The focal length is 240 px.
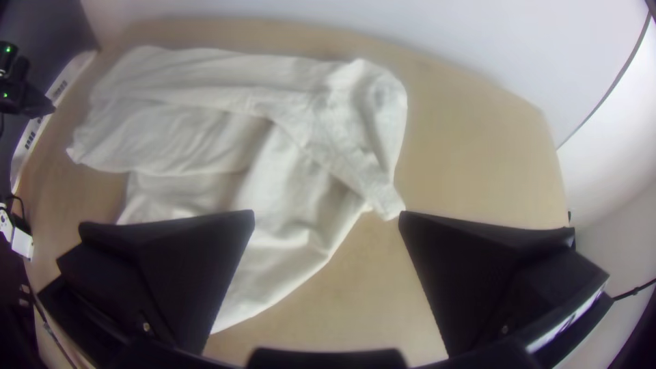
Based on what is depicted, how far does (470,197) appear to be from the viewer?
24.1cm

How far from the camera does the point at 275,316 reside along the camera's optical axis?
170mm

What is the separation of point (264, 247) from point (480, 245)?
193mm

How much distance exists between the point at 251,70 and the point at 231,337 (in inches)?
13.01

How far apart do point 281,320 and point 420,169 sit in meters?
0.216

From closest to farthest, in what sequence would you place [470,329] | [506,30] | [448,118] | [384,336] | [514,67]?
[470,329] → [384,336] → [448,118] → [506,30] → [514,67]

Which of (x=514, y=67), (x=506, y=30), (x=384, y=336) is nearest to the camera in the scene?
(x=384, y=336)

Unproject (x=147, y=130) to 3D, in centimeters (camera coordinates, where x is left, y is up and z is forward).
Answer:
(24.5, 3.6, 24.7)

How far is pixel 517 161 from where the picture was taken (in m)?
0.272

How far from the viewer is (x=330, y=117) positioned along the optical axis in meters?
0.255

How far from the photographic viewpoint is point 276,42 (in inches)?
14.69

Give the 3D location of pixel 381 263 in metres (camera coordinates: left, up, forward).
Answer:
(-0.050, -0.101, 0.202)

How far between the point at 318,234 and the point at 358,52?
0.975ft

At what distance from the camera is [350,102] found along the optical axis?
261 mm

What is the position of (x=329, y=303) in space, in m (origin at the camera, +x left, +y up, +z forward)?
(0.000, -0.131, 0.181)

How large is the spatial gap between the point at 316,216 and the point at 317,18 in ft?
1.561

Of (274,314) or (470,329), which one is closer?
(470,329)

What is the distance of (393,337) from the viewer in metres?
0.163

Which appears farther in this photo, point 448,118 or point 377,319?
point 448,118

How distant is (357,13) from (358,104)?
0.334 meters

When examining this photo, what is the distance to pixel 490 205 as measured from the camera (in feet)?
0.774

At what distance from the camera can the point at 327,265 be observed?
0.199 m

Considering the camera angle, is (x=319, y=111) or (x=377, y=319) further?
(x=319, y=111)
